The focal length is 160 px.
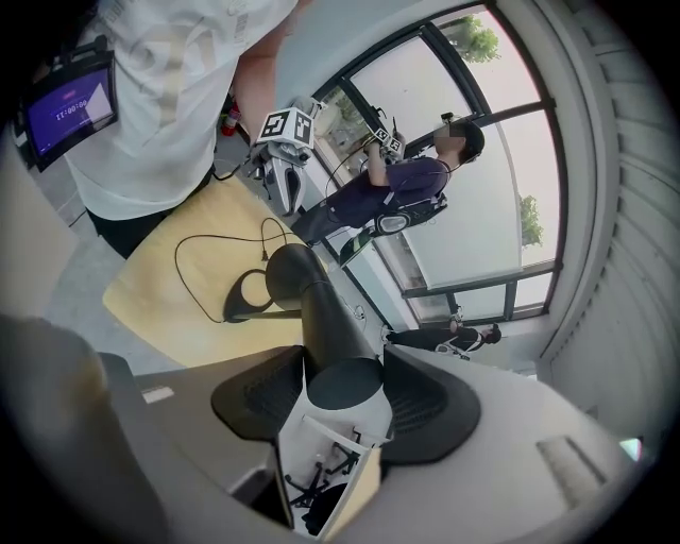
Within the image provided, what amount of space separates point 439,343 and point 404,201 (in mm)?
1830

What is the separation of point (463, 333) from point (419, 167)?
192.4 centimetres

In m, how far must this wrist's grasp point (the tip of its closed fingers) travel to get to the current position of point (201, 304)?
0.489

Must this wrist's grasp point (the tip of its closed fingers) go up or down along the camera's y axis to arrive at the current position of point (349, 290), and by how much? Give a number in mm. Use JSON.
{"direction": "down", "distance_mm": 216}

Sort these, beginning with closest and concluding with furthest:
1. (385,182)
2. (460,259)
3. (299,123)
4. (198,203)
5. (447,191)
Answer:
(299,123) < (198,203) < (385,182) < (447,191) < (460,259)

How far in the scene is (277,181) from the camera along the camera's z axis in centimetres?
24.2

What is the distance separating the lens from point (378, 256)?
1.960 metres

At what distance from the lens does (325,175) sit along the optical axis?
1.493 m

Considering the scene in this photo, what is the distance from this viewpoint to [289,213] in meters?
0.272

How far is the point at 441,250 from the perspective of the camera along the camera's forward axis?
1650 mm

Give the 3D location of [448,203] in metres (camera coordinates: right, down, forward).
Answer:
(1.022, -0.633, 1.308)

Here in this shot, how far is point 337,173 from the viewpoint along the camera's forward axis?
1.537 m

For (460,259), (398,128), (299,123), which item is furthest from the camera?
(460,259)

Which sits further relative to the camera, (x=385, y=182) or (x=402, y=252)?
(x=402, y=252)

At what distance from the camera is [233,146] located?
1.236 m

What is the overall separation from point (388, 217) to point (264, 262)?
26.75 inches

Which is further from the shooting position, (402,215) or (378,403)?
(378,403)

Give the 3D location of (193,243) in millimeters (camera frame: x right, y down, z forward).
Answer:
(-456, -78, 384)

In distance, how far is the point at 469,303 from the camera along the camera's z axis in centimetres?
191.2

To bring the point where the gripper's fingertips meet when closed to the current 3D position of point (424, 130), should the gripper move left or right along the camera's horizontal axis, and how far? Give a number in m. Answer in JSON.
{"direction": "right", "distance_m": 0.679}

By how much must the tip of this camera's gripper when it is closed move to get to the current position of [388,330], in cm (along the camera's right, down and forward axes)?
(73.1, 92.0, 227.4)

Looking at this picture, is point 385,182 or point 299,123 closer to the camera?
point 299,123

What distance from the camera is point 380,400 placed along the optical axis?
2.007 meters

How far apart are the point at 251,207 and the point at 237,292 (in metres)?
0.326

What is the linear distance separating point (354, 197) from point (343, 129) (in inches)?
41.73

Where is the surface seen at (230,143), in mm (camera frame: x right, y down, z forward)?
(-1175, -1313, 1209)

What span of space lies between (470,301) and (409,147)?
208.5 centimetres
